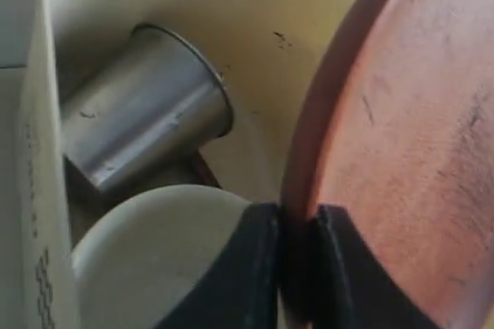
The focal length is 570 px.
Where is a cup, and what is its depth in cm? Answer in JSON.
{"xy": [145, 109], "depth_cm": 28.6}
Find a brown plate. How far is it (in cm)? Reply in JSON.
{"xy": [448, 96], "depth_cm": 16.5}
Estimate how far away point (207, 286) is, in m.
0.08
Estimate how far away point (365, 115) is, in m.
0.14
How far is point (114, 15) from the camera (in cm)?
30.3
